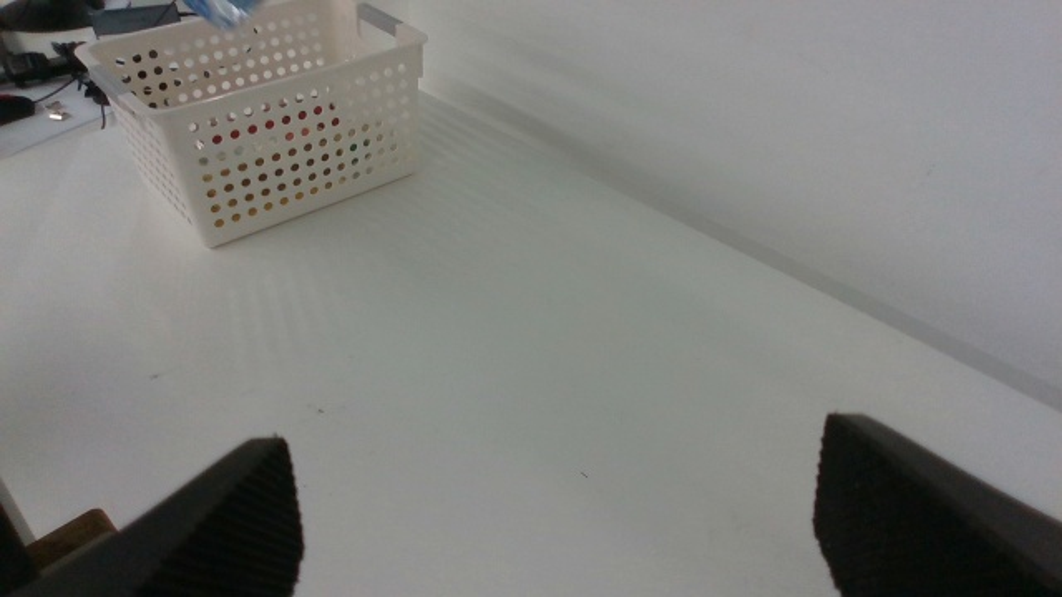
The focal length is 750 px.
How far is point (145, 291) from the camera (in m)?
0.615
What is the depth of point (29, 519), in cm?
45.1
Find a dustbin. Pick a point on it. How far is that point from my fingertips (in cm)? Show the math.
Where the fingertips would meet: pixel (566, 504), depth ≈ 11.9 cm
Dustbin: pixel (316, 92), depth ≈ 65.9 cm
Forward = object depth - fingertip depth = 65.9 - 11.9 = 54.0 cm
Right of the fingertips ≈ -18.6 cm
Down from the fingertips ≈ -21.6 cm
Straight-line distance = √(forward² + right² + down²) = √(54.0² + (-18.6)² + (-21.6)²) = 61.1 cm
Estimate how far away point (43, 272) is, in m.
0.630
